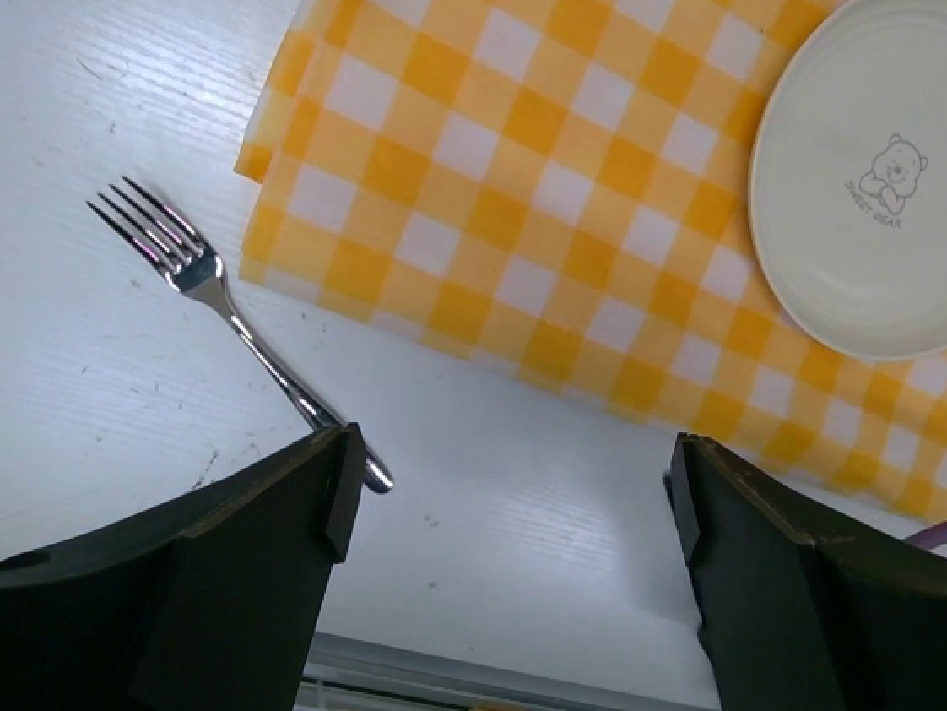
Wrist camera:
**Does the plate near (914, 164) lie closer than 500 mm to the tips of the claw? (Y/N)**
Y.

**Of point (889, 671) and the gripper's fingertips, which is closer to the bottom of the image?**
Point (889, 671).

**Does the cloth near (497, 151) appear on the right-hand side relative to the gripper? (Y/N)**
N.

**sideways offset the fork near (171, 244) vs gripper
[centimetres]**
Left by 16.6 cm.

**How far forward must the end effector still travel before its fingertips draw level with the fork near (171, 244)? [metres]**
0.156 m.

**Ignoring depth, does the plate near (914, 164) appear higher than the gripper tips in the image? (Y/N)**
Y.

